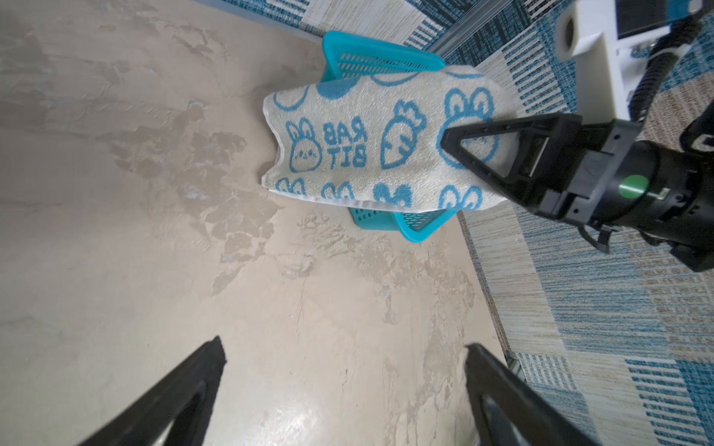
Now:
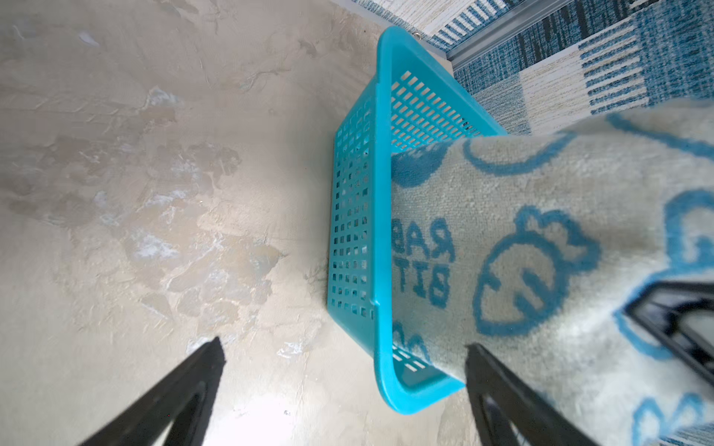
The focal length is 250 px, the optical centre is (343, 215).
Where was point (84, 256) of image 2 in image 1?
[155, 195]
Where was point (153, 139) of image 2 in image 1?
[191, 128]
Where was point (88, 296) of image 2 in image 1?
[159, 218]
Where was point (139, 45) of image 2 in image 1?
[180, 73]
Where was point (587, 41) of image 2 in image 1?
[506, 46]
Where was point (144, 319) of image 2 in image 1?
[191, 236]
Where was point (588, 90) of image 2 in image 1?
[515, 81]
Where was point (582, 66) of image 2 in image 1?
[507, 64]
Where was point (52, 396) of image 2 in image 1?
[143, 273]
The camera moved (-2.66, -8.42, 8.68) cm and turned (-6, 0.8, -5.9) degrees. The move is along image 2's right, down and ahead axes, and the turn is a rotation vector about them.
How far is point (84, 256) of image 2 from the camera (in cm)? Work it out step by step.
In image 1: (155, 195)
Lens distortion: small
Corrected for the turn = (155, 195) rotated by (6, -0.8, 5.9) degrees = (150, 148)
Parallax in y = 148 − 256 = -108 px
Pixels from centre = 148 − 215 = -67 px
Depth = (focal length × move down − pixels from centre × move ahead) ÷ parallax = (250 × (-8.42) − (-67) × 8.68) ÷ (-108) = (-2105 − (-581.56)) ÷ (-108) = -1523.44 ÷ (-108) = 14.1 cm
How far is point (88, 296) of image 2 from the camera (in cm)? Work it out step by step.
In image 1: (159, 218)
Lens distortion: small
Corrected for the turn = (159, 218) rotated by (6, -0.8, 5.9) degrees = (154, 172)
Parallax in y = 172 − 296 = -124 px
Pixels from centre = 172 − 215 = -43 px
Depth = (focal length × move down − pixels from centre × move ahead) ÷ parallax = (250 × (-8.42) − (-43) × 8.68) ÷ (-124) = (-2105 − (-373.24)) ÷ (-124) = -1731.76 ÷ (-124) = 14.0 cm
